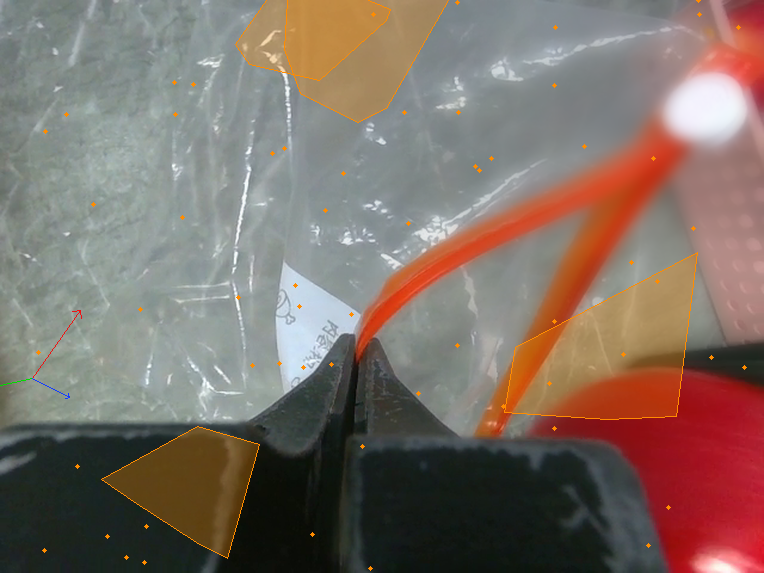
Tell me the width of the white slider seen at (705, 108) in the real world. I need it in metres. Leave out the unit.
0.017

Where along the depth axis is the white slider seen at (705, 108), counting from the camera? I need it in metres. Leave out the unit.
0.107

